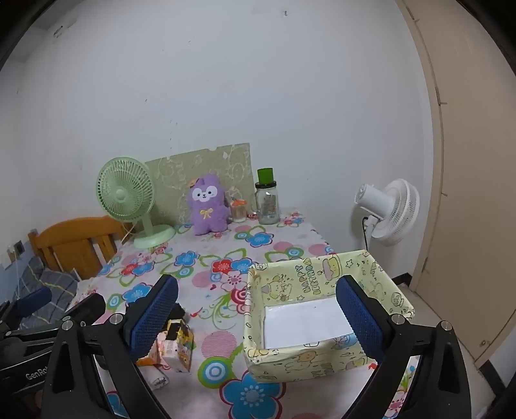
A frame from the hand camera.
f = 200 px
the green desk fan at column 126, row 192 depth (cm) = 50
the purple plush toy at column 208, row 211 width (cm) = 12
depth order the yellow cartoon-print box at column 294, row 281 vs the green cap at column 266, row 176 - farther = green cap
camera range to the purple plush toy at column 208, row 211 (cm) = 65
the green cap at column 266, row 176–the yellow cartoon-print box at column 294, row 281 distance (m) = 0.41
